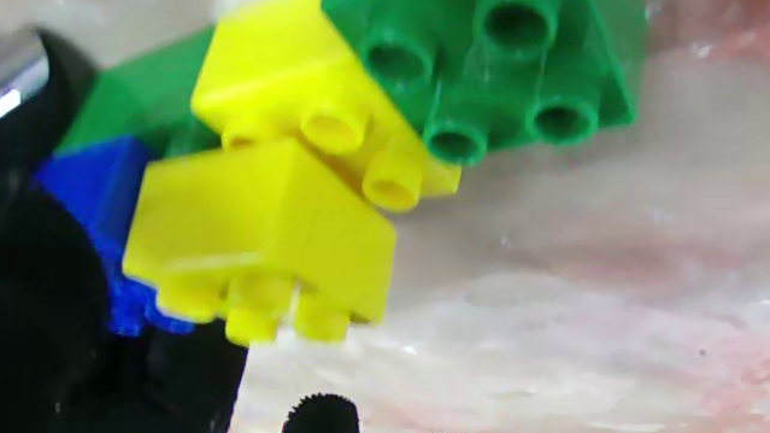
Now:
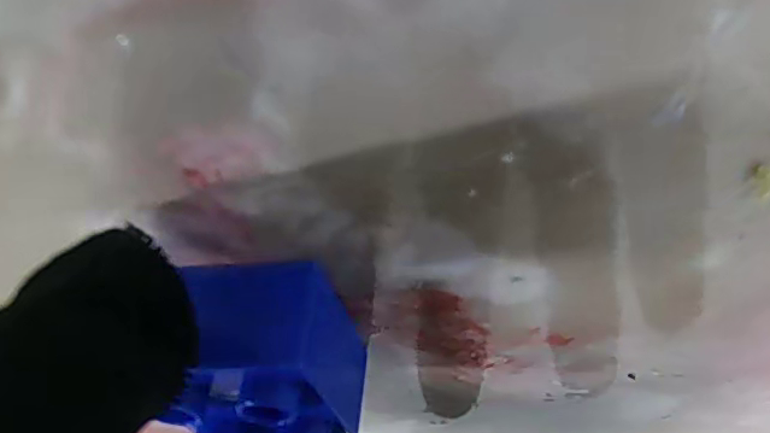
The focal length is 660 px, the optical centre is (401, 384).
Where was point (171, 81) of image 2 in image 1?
out of view
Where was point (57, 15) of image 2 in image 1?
out of view
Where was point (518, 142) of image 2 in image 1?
out of view
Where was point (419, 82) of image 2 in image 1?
out of view
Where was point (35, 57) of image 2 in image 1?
out of view
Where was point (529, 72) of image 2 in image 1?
out of view
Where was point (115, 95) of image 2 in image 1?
out of view
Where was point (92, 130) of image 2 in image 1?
out of view
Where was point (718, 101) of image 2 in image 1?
out of view
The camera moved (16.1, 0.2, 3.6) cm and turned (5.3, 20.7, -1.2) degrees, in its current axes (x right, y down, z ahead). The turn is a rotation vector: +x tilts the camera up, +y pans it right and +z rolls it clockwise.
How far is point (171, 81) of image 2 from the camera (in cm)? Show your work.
Same point in image 1: out of view, so can't triangulate
Depth ≈ 8.0 cm
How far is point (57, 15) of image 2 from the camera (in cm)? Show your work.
Same point in image 1: out of view, so can't triangulate
Depth ≈ 7.3 cm
